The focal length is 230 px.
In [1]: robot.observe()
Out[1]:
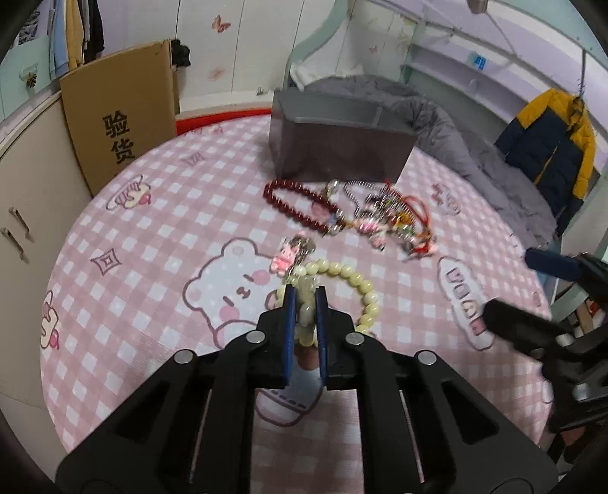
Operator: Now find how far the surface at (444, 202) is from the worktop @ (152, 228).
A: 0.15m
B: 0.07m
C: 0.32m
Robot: C
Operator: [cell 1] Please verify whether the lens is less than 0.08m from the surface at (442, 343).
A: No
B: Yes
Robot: A
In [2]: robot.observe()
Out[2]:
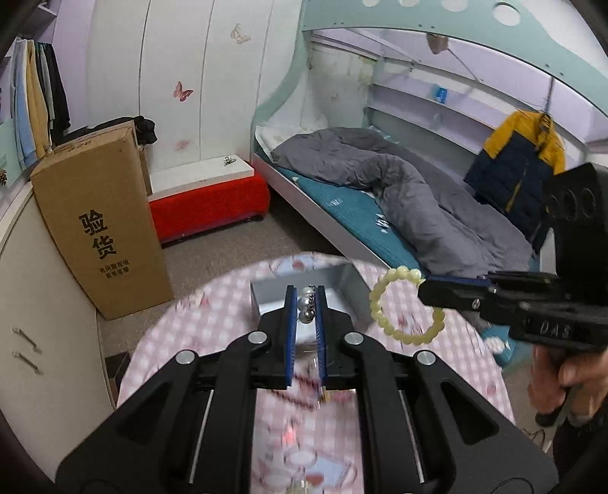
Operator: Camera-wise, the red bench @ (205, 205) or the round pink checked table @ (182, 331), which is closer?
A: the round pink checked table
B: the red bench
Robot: A
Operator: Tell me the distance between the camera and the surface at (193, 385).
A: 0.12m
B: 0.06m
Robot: B
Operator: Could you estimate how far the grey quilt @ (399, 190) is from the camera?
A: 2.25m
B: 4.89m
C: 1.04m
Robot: C
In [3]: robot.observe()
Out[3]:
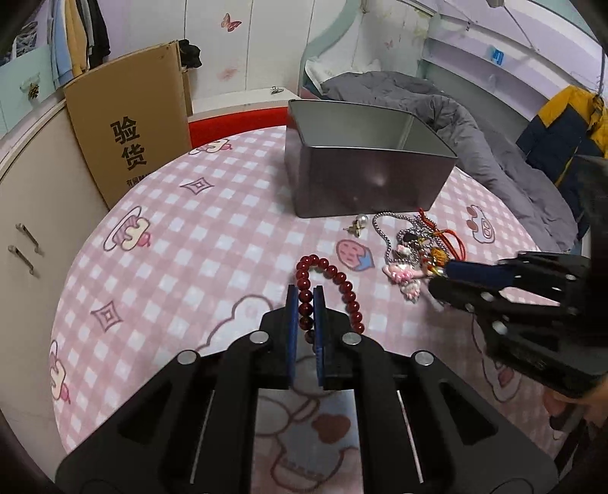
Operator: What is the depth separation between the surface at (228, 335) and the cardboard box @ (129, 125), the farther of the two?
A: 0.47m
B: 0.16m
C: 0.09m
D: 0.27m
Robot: A
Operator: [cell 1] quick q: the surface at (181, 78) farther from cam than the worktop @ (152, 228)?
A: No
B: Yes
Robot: B
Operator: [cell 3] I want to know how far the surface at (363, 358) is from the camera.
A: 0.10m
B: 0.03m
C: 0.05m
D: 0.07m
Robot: D
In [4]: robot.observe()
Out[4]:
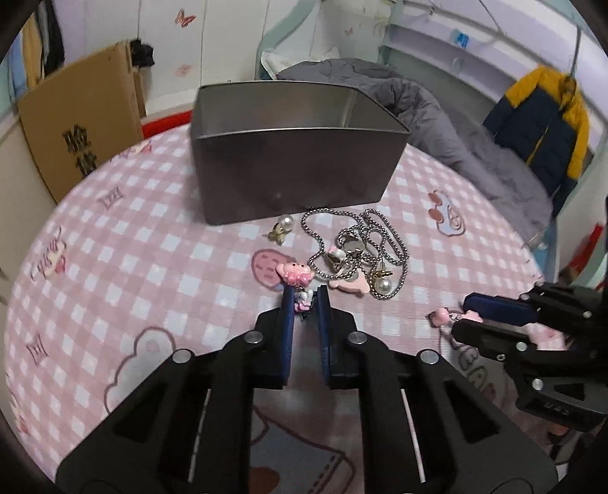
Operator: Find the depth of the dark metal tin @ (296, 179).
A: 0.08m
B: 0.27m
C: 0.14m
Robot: C
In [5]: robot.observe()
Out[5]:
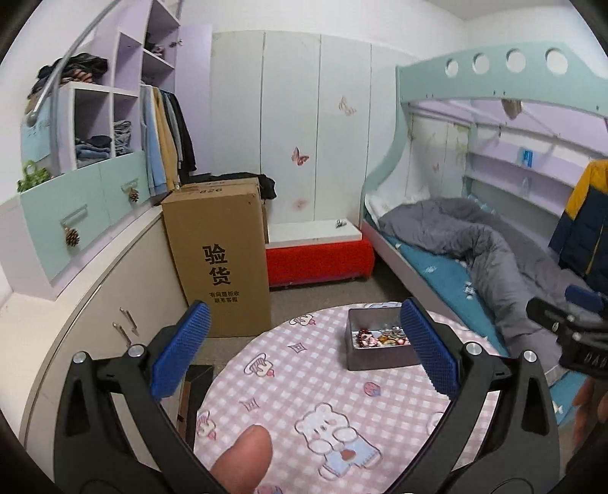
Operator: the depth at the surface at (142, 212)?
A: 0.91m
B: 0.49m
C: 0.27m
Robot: A
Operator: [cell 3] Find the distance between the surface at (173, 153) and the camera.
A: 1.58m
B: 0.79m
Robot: B
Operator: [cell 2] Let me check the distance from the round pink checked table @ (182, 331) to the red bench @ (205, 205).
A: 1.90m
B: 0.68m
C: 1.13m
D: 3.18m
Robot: C
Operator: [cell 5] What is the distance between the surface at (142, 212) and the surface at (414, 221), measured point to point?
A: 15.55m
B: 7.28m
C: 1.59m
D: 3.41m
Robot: C
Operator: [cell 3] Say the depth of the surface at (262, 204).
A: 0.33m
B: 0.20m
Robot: B
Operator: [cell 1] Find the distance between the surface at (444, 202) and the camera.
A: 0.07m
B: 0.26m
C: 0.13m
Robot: B
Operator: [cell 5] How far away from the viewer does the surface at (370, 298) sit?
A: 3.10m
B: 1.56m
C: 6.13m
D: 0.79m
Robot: B
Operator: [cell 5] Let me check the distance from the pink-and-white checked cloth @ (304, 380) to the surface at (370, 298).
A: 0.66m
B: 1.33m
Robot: B
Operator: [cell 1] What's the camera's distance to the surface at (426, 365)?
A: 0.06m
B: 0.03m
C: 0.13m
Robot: A
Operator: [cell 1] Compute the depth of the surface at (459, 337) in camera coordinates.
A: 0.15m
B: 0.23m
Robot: A
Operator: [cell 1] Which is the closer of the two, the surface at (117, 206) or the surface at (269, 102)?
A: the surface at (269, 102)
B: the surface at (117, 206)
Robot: B
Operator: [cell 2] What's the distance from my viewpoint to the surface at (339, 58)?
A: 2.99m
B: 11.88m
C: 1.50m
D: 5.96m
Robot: C
